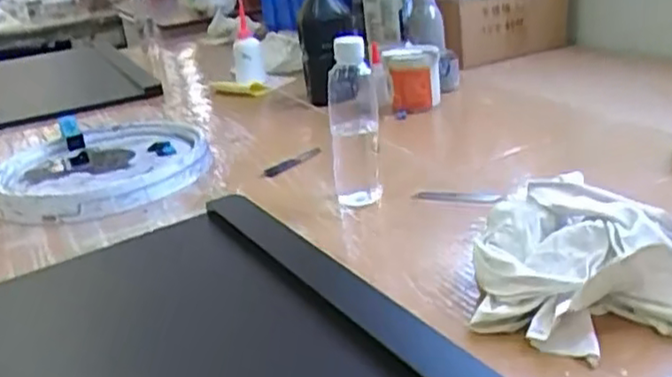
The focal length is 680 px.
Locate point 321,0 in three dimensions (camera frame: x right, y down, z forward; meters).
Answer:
(-0.025, -0.336, 1.218)

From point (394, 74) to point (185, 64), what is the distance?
1449 millimetres

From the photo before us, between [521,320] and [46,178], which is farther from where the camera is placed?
[46,178]

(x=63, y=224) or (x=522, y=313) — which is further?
(x=63, y=224)

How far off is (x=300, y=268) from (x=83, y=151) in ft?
1.917

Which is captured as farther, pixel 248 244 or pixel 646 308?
pixel 248 244

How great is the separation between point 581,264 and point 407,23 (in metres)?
0.791

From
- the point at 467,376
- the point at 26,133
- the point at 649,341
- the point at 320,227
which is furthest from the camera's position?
the point at 26,133

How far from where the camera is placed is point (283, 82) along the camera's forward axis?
1.418m

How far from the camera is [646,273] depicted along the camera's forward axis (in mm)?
499

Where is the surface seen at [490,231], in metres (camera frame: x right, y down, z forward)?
(0.134, 0.037, 0.586)

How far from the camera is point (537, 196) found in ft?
1.935

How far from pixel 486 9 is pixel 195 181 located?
64.9 cm

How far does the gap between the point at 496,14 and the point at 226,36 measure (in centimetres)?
107.6

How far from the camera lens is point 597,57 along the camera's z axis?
1.200 m

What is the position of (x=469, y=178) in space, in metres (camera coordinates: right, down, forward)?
(0.181, -0.014, 0.918)

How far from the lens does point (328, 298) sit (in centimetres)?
57.1

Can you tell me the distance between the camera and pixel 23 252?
80.5 cm

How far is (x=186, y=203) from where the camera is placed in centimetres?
88.5

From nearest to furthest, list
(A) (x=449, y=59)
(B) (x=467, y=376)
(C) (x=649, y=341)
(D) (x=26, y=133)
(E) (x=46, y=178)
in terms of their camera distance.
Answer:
(B) (x=467, y=376)
(C) (x=649, y=341)
(E) (x=46, y=178)
(A) (x=449, y=59)
(D) (x=26, y=133)

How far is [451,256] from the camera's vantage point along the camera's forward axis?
659mm

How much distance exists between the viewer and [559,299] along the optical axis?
1.680ft

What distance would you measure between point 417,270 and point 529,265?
0.153m
